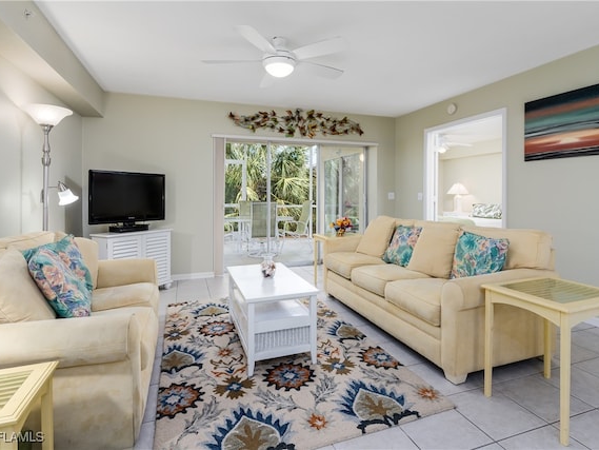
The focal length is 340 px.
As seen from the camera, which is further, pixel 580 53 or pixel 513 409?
pixel 580 53

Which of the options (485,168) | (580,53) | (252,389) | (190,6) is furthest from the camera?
(485,168)

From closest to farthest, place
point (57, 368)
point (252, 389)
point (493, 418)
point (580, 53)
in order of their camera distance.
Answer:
1. point (57, 368)
2. point (493, 418)
3. point (252, 389)
4. point (580, 53)

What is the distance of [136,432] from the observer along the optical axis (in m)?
1.63

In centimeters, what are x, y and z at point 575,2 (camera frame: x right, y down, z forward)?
(195, -157, 239)

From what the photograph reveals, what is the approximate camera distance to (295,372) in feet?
7.51

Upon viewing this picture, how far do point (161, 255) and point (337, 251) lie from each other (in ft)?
7.28

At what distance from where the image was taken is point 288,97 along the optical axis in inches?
187

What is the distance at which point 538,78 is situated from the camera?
3.55 meters

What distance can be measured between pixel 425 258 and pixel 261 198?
3.75 m

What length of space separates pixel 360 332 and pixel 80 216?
3.70 meters

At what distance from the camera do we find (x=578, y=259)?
10.6ft

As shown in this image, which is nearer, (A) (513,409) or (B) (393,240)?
(A) (513,409)

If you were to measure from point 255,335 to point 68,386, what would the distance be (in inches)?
41.9

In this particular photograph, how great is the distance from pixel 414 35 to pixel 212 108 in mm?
3044

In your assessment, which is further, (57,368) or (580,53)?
(580,53)

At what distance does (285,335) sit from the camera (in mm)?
2378

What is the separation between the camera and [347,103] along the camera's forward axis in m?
5.09

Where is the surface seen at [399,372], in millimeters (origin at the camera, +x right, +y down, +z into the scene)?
(662, 974, 2257)

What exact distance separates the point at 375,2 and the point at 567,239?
285 cm

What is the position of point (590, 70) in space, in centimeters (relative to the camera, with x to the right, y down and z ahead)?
(268, -143, 310)

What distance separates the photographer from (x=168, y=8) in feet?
8.27

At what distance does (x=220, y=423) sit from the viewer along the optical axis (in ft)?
5.89
